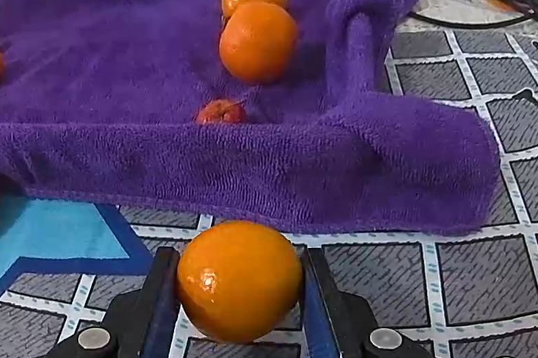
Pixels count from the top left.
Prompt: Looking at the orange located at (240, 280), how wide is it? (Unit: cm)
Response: 3.2 cm.

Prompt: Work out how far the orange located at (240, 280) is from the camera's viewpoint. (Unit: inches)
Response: 3.8 in.

